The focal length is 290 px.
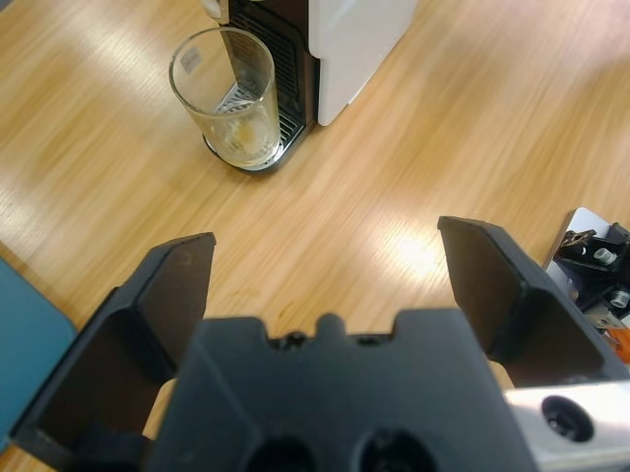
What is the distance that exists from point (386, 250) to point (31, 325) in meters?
0.346

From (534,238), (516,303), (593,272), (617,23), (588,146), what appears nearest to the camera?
(516,303)

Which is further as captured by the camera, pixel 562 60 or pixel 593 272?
pixel 562 60

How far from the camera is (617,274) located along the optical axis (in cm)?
26.3

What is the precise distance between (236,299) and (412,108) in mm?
285

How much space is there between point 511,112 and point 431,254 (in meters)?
0.200

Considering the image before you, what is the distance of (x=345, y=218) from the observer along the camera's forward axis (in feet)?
0.998

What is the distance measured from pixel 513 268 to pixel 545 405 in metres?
0.039

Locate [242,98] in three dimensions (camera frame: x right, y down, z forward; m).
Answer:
(-0.078, -0.155, 0.290)

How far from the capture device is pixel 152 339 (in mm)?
78

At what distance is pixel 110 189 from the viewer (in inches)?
11.61

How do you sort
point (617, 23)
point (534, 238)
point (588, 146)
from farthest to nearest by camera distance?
point (617, 23), point (588, 146), point (534, 238)

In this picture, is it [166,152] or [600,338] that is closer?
[600,338]

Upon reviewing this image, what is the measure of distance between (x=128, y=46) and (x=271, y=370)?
16.95 inches

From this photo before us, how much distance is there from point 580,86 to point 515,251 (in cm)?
43.1

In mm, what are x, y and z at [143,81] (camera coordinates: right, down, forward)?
(-196, -191, 318)

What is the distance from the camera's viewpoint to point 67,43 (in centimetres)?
32.1

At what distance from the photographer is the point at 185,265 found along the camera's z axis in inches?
3.82

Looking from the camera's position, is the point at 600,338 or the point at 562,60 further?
the point at 562,60

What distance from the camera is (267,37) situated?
0.214 m

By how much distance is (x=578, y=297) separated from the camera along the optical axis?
0.955 ft

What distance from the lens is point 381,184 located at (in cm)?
31.3

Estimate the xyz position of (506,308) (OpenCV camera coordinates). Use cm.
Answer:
(5.0, 1.4, 7.9)
